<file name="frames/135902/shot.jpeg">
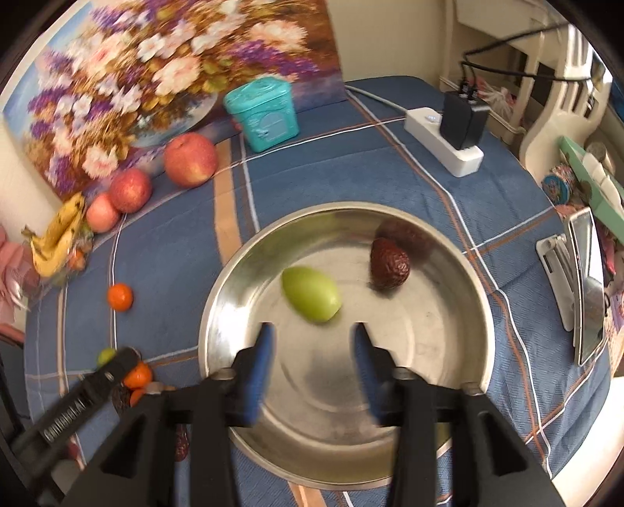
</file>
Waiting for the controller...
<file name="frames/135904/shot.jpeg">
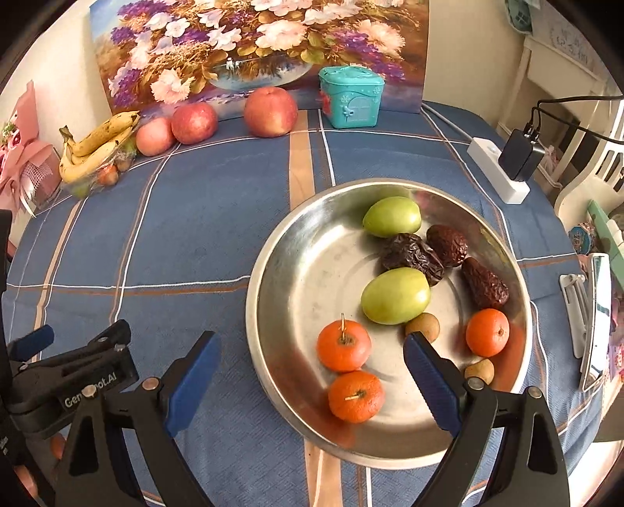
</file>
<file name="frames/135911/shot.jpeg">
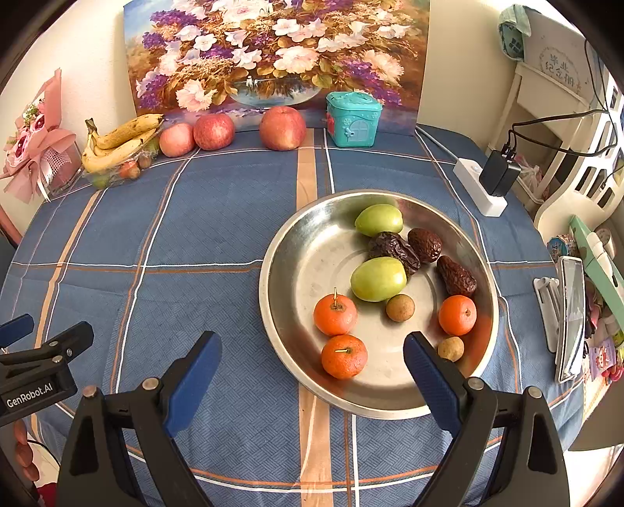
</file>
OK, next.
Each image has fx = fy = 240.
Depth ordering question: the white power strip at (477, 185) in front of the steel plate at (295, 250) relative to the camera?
No

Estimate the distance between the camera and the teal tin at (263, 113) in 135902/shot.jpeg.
9.5 inches

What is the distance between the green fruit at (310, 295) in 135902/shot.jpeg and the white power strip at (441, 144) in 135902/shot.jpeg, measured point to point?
9.0 inches

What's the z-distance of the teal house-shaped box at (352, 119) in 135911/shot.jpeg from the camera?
12.2 inches

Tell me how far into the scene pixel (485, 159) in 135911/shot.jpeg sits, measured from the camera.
15.0 inches

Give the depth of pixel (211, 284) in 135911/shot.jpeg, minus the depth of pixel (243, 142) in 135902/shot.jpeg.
-3.4 inches

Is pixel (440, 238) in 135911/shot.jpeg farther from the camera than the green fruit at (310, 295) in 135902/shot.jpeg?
Yes

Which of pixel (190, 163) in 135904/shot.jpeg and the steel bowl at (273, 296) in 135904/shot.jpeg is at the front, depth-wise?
The steel bowl at (273, 296) in 135904/shot.jpeg

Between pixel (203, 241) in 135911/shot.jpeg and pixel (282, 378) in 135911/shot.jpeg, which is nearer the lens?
Pixel (282, 378) in 135911/shot.jpeg

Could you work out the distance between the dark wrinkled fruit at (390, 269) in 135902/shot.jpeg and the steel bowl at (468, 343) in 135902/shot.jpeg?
3.5 inches

